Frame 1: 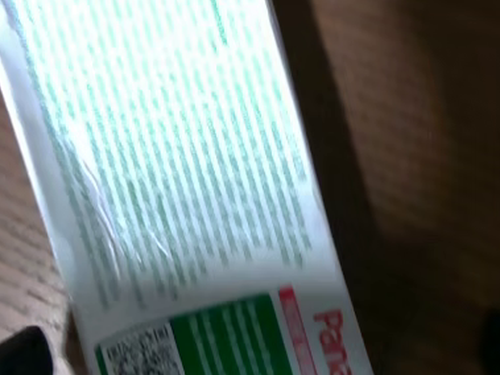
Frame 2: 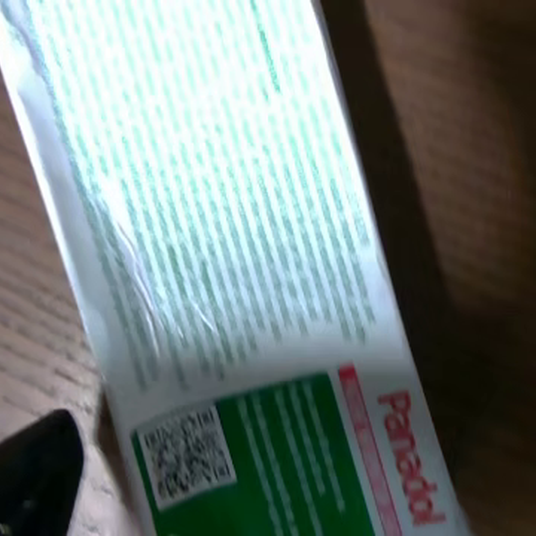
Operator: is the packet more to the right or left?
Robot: left
